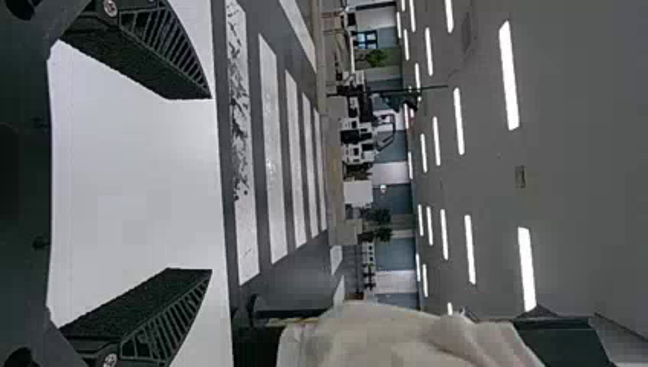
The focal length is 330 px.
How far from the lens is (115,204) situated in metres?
0.37

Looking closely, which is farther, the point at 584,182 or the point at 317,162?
the point at 317,162

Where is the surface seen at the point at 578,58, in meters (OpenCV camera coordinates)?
(1.984, -0.982, 2.618)

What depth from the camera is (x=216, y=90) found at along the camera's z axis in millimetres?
2258

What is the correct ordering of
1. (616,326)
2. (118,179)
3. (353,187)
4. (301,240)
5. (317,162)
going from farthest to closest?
(353,187)
(317,162)
(301,240)
(616,326)
(118,179)

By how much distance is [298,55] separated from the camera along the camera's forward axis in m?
5.06

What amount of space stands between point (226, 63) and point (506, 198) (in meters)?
3.69

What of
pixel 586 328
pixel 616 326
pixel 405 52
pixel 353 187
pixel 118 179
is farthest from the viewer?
pixel 405 52

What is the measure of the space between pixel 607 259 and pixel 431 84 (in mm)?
6920

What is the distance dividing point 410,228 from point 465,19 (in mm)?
9019

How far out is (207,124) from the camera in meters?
0.58

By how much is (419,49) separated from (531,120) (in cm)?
736.7

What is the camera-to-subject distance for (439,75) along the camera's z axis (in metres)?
7.63

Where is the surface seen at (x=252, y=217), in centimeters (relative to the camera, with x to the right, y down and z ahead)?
(-63.2, 29.7, 275.2)

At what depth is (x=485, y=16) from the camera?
4.58 m

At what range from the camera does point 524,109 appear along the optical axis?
360.4cm

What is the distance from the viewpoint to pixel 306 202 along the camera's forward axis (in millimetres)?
4800

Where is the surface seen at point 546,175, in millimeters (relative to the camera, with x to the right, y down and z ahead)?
(2126, -68, 3227)

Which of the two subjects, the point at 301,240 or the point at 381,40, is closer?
the point at 301,240

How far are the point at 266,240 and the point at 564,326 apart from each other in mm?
2289

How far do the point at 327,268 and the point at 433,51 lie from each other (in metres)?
5.77

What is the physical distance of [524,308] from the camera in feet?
12.56

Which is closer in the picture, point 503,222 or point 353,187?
point 503,222
